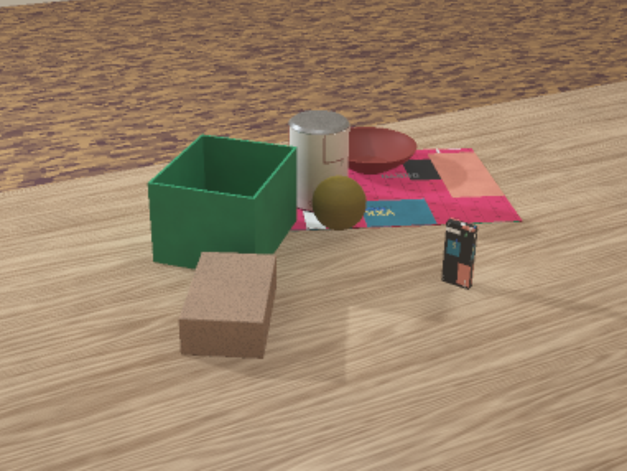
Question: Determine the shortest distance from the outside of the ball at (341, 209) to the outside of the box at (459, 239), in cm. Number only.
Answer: 12.4

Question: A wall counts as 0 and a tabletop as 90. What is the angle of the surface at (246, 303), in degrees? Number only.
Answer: 90

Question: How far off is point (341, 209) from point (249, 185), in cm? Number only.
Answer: 12.5

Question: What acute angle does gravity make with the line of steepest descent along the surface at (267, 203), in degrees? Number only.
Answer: 0

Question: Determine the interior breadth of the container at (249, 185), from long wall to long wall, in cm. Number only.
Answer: 11.5

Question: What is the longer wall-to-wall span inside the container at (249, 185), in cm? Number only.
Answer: 13.7

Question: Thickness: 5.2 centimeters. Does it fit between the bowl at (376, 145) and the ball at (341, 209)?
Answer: Yes

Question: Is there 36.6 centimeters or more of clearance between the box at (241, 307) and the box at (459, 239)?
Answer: No

